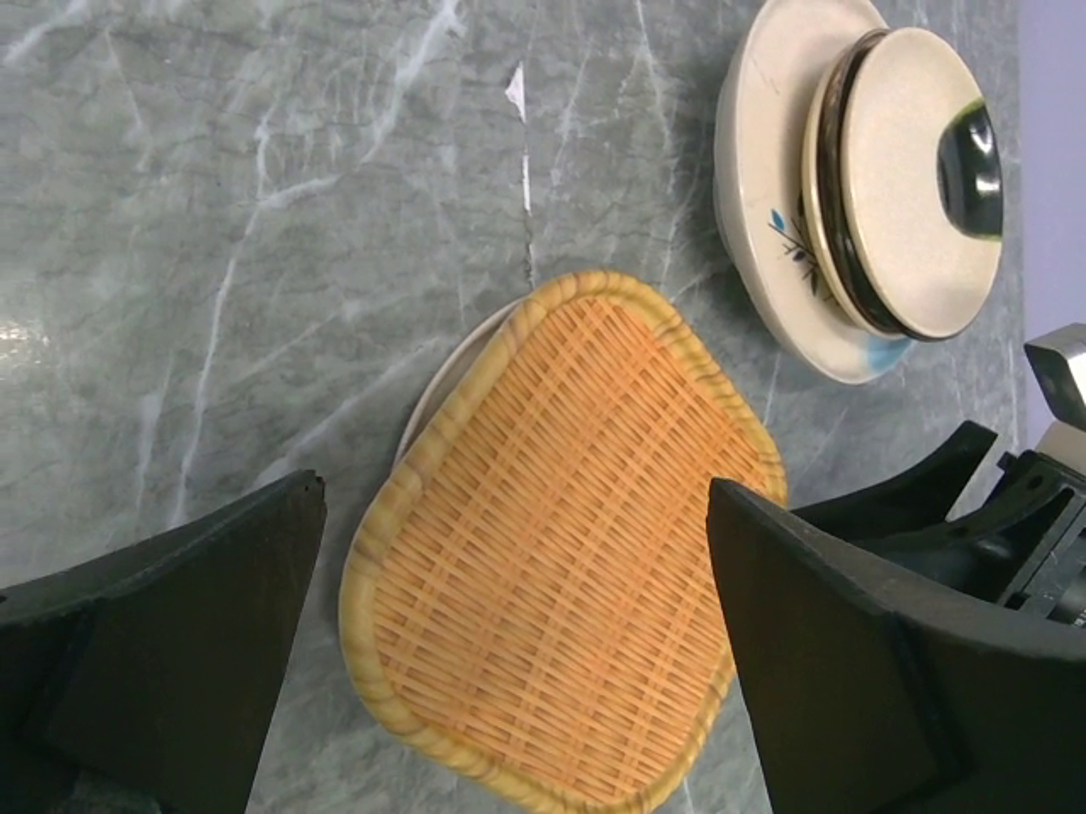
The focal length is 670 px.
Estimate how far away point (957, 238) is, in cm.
36.1
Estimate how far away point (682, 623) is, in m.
0.307
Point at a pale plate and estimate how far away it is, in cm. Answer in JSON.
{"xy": [793, 41], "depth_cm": 31.7}
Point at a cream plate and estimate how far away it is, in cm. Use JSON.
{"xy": [922, 185], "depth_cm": 34.7}
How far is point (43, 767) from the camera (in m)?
0.068
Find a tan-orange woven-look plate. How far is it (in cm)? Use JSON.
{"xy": [533, 623], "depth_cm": 25.9}
